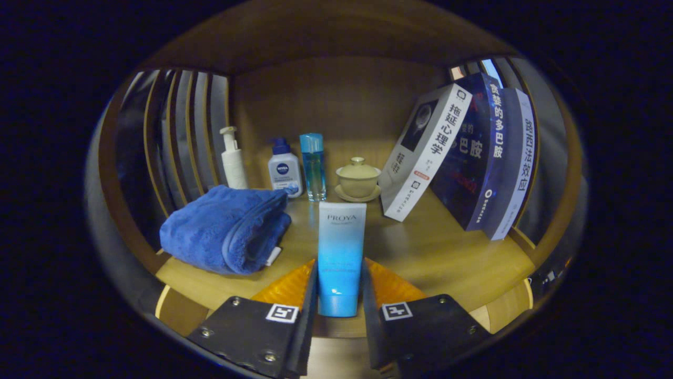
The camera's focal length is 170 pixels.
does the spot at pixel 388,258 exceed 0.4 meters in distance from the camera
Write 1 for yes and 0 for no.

0

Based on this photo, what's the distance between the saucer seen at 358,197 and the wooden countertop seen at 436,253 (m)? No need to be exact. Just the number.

0.17

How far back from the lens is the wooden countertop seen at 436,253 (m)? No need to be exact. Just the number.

0.18

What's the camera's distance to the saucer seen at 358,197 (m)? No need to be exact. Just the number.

0.30

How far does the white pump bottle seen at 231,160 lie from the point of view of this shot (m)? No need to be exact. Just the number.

0.27

